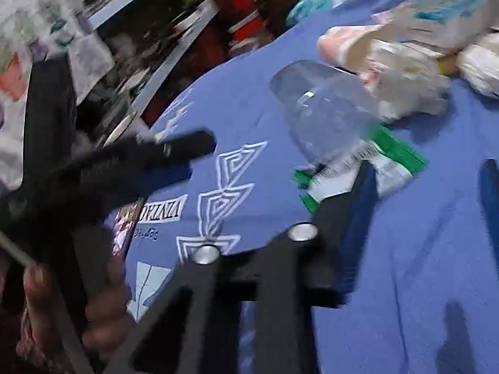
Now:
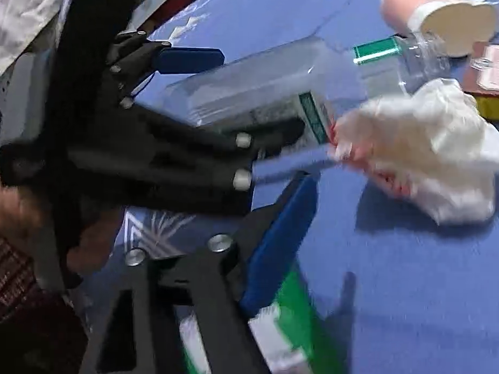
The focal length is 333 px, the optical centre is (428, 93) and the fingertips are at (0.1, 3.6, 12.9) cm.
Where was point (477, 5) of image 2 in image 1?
[383, 27]
